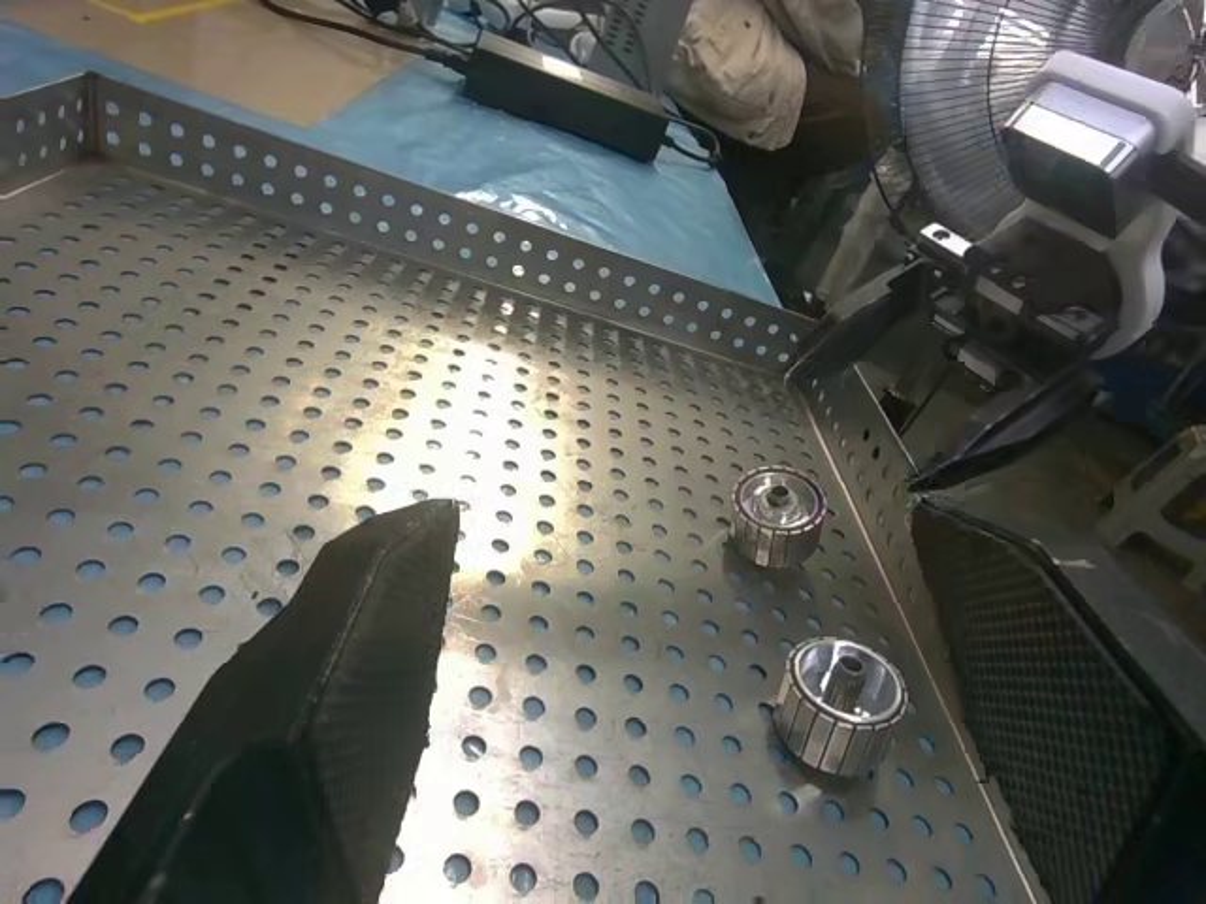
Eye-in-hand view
the metal roller seen at (x=843, y=697) span across: 3.4 cm
the metal roller seen at (x=843, y=697) z-depth: 21.5 cm
